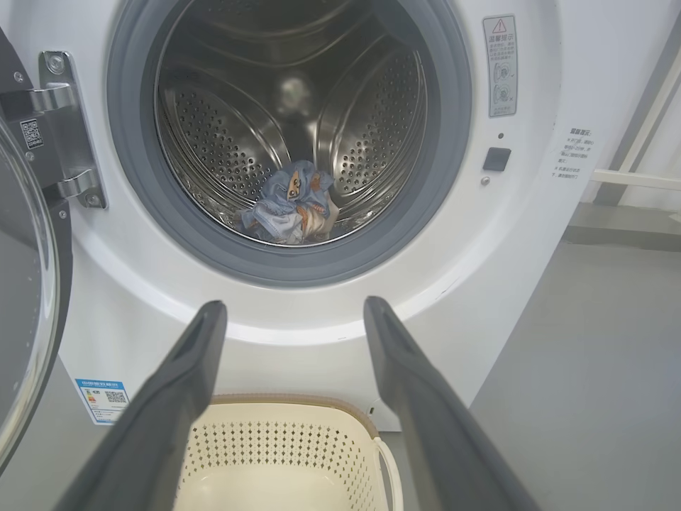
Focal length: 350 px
### Let me know whether the light-blue printed clothes seen at column 294, row 206 is farther from the camera than 800 millimeters.
No.

### Let me know whether the cream basket seen at column 284, row 455 is farther from the camera than 290 millimeters.
Yes.

### Let me know whether the spot at column 655, row 221 is farther from the camera than 900 millimeters.
Yes.

### Let me know whether the spot at column 98, row 118 is farther from the camera than 600 millimeters.
No.

### Let me know whether the spot at column 232, row 121 is farther from the camera than 700 millimeters.
No.

### Let me know whether the spot at column 569, row 488 is farther from the camera than 200 millimeters.
Yes.

### From the camera's point of view, how much farther is the spot at column 528, row 410 than the spot at column 546, row 76? (Unit: mm)
Around 346 millimeters deeper.

